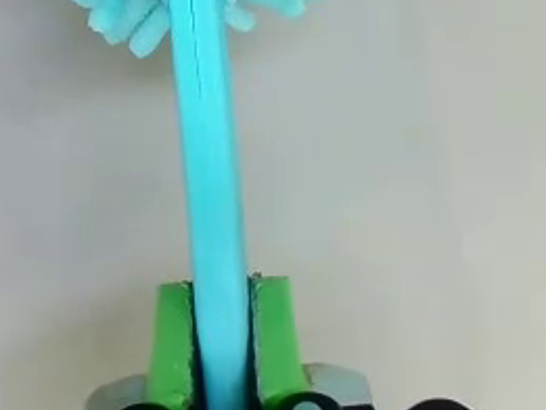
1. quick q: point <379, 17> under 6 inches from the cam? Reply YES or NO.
NO
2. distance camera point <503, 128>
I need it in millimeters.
It's about 315 millimeters away.
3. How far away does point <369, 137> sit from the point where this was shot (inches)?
11.9 inches from the camera.
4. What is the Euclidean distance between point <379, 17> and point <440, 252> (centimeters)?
Best guess: 9.9 centimeters.
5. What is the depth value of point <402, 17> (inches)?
I'd estimate 12.0 inches.
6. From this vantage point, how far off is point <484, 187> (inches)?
It's about 12.3 inches away.
